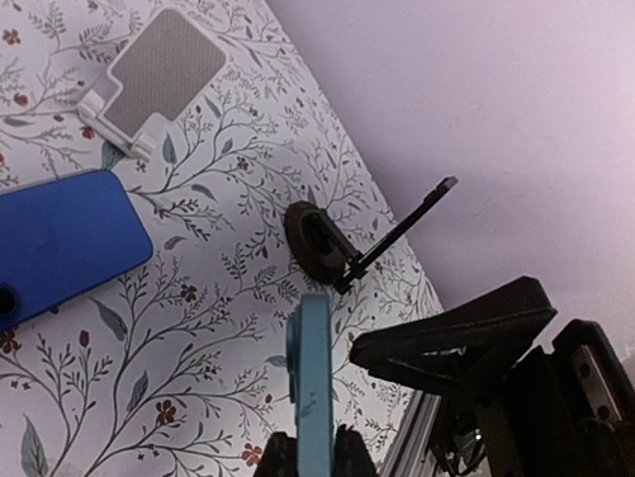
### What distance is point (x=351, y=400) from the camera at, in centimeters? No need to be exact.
Roughly 39 centimeters.

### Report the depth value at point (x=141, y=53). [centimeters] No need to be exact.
The camera is 26 centimeters from point (x=141, y=53).

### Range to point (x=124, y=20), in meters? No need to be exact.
I'd say 0.35 meters.

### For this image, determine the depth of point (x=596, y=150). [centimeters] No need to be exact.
The depth is 56 centimeters.

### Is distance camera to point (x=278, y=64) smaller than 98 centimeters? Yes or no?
yes

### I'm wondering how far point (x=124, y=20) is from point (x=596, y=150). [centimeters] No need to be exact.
I get 66 centimeters.

